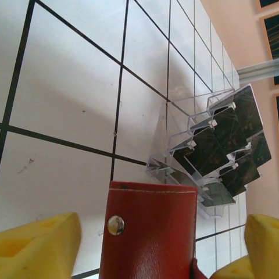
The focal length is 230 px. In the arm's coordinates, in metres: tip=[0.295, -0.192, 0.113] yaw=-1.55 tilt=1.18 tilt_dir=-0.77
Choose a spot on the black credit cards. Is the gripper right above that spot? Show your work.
Black credit cards: at (230, 130)
Going straight down, the gripper lands at: (21, 214)
Error right in the picture ≈ 0.194 m
Error up in the picture ≈ 0.092 m
Picture right, in the arm's axes = (cos(yaw), sin(yaw)) = (cos(-1.55), sin(-1.55)) = (0.021, -1.000)
Picture up, in the arm's axes = (-sin(yaw), cos(yaw)) = (1.000, 0.021)
Move = error right × picture right + error up × picture up = 0.194 × (0.021, -1.000) + 0.092 × (1.000, 0.021) = (0.096, -0.192) m
New position = tip + move = (0.295, -0.192) + (0.096, -0.192) = (0.391, -0.384) m
Length of the move = √(0.096² + (-0.192)²) = 0.215 m
Lined up (within 0.02 m)? 0.215 ≥ 0.02, so no
